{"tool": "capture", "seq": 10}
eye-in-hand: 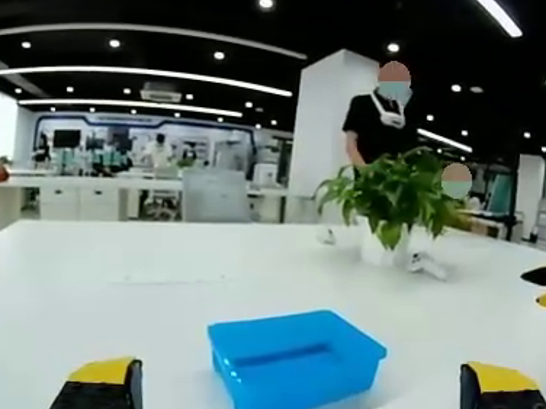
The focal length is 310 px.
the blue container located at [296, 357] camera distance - 0.35 metres.
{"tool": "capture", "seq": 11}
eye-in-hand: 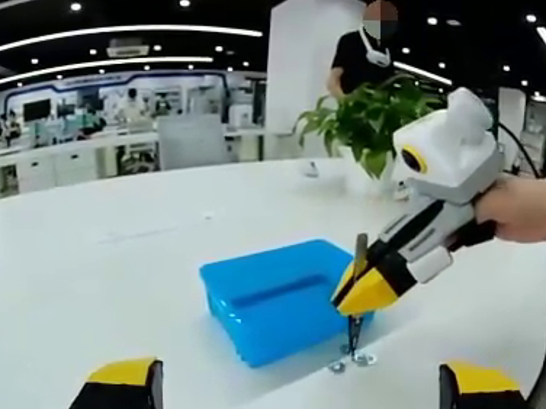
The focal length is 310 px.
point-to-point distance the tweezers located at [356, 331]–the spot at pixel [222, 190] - 0.62 metres.
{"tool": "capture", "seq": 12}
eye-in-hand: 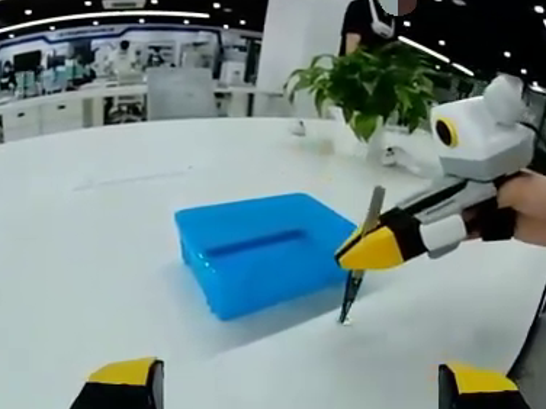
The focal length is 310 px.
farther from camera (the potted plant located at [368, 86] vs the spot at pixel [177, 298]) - The potted plant located at [368, 86].
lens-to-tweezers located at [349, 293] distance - 0.24 metres.
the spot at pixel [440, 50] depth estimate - 3.89 metres.
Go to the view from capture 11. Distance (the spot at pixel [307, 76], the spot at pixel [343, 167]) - 2.02 metres.
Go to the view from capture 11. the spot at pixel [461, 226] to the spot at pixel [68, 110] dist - 5.48 metres.
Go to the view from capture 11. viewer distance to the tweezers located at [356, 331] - 0.25 metres.
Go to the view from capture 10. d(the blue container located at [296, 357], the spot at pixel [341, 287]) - 0.29 metres.
